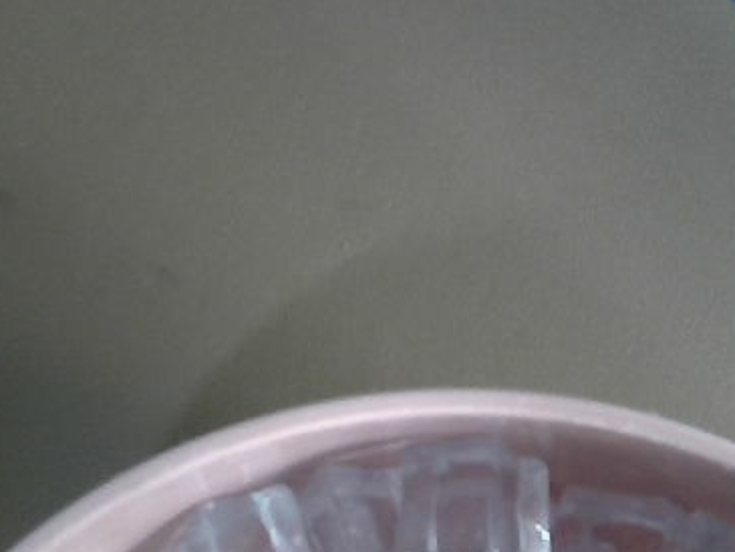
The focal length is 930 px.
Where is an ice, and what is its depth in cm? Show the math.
Location: (474, 498)
Opposite edges: (402, 500), (548, 512)
Size in the image = sqrt((548 - 402)^2 + (512 - 500)^2) = 146 px
Actual size: about 2.8 cm
Depth = focal length * actual size / size in the image = 930 * 2.8 / 146 = 17.8 cm
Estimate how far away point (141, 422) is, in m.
0.231
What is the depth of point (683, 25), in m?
0.234
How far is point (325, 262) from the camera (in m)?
0.232
